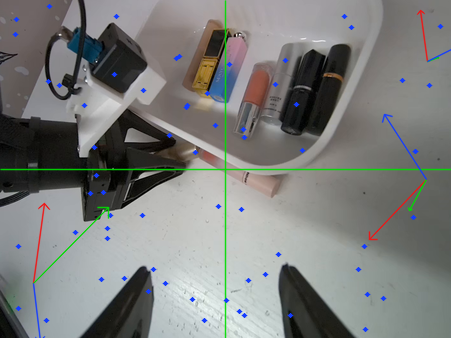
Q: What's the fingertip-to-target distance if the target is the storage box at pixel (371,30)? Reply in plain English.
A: roughly 17.7 centimeters
